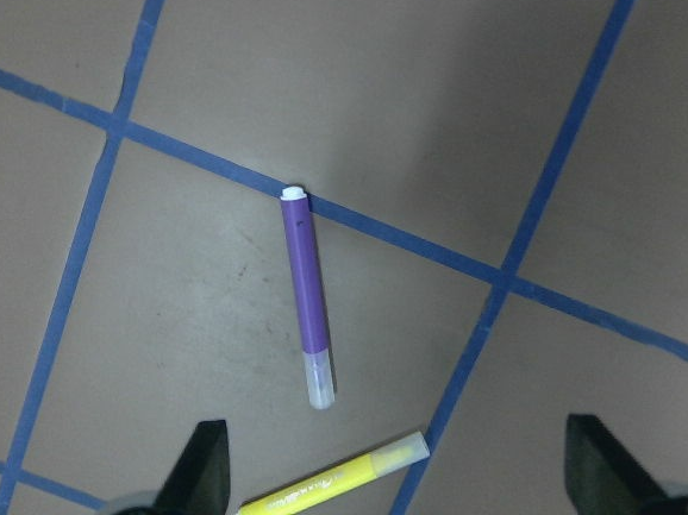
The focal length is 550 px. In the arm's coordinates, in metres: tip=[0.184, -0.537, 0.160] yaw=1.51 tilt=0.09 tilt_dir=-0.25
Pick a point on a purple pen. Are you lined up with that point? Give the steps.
Purple pen: at (298, 224)
Where the gripper would land: (377, 280)
Error right in the image ≈ -0.043 m
Error up in the image ≈ 0.033 m
Image right, in the arm's axes = (cos(yaw), sin(yaw)) = (cos(1.51), sin(1.51)) = (0.061, 0.998)
Image up, in the arm's axes = (-sin(yaw), cos(yaw)) = (-0.998, 0.061)
Move = error right × image right + error up × image up = -0.043 × (0.061, 0.998) + 0.033 × (-0.998, 0.061) = (-0.036, -0.041) m
Target = tip + move = (0.184, -0.537) + (-0.036, -0.041) = (0.148, -0.578) m
Length of the move = √((-0.036)² + (-0.041)²) = 0.055 m
Lined up (within 0.02 m)? 0.055 ≥ 0.02, so no
